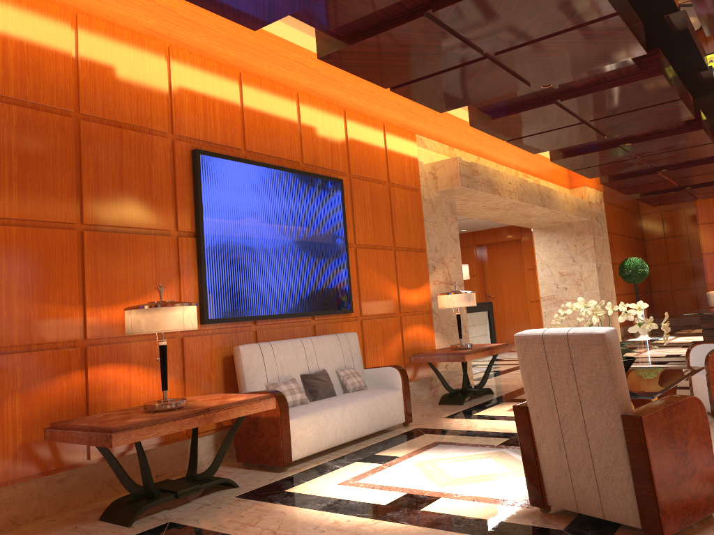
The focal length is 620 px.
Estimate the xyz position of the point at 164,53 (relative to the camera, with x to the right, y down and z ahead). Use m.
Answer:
(-1.58, -1.56, 5.07)

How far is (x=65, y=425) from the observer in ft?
12.0

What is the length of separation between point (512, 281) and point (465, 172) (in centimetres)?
818

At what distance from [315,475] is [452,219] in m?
5.24

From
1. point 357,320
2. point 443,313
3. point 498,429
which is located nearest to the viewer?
point 498,429

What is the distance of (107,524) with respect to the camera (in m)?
3.66

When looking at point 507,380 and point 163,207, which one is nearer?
point 163,207

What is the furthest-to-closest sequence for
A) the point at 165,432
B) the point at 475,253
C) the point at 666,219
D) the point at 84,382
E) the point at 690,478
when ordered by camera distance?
1. the point at 666,219
2. the point at 475,253
3. the point at 84,382
4. the point at 165,432
5. the point at 690,478

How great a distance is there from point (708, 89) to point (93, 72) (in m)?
9.12

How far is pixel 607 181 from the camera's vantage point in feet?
39.7

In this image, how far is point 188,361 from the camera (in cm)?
486

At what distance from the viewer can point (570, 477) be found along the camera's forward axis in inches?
120

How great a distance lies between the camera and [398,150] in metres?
7.88

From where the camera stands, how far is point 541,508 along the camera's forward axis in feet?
10.5

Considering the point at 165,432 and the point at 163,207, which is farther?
the point at 163,207

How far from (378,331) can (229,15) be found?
12.7 feet

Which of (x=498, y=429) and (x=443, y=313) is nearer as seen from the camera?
(x=498, y=429)

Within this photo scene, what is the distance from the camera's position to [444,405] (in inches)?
279

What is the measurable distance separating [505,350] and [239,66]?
4550mm

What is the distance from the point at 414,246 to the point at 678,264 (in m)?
13.9

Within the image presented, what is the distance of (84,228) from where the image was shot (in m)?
4.32

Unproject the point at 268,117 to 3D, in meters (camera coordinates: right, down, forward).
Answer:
(-0.85, -1.22, 5.99)

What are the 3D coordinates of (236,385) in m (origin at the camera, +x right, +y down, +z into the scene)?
(-1.02, 1.21, 5.22)
